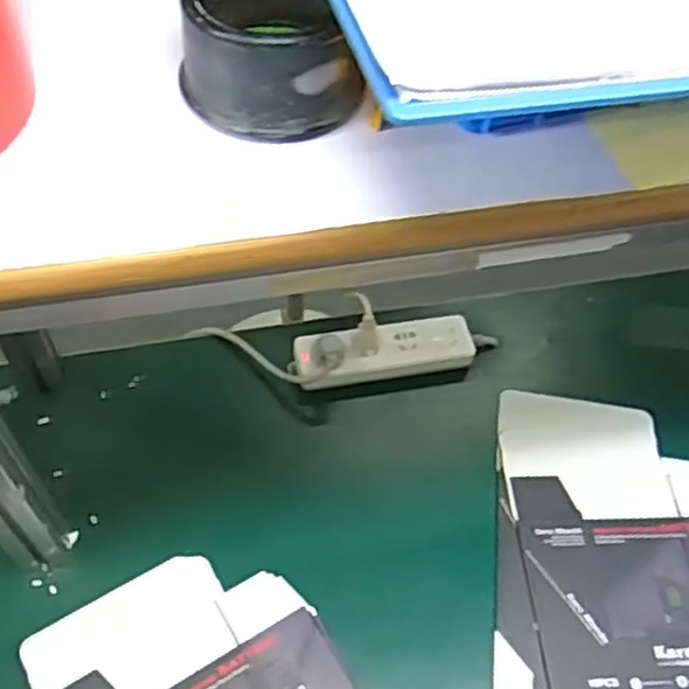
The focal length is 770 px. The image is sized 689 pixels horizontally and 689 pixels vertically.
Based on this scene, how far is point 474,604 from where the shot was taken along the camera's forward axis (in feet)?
2.31

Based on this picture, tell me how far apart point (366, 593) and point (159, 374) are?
0.31 m

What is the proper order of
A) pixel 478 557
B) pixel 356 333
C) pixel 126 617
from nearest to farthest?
pixel 126 617 → pixel 478 557 → pixel 356 333

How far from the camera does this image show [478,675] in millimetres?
671

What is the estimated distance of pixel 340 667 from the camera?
2.126 ft

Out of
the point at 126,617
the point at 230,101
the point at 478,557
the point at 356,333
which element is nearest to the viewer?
the point at 230,101

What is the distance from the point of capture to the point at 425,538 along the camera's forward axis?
744 millimetres

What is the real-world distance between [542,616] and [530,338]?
0.31m

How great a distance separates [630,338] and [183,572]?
55.7 centimetres

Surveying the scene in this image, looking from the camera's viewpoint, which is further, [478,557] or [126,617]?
[478,557]

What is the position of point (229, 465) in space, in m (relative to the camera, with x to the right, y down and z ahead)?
(-0.118, 0.122, 0.778)

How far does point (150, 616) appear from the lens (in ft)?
2.15

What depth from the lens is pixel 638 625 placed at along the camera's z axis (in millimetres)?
699

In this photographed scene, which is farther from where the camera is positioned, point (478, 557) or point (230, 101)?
point (478, 557)

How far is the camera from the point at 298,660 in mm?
648

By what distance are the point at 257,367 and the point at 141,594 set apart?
0.26 m

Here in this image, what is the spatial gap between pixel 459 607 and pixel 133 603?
0.945 ft

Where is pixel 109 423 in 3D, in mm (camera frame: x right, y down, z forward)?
(-242, 81, 778)

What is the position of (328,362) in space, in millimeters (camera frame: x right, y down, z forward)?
(-17, 18, 766)

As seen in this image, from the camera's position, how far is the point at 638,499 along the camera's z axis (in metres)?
0.77

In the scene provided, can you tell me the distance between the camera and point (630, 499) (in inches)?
30.23

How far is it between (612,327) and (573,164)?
61.6 cm
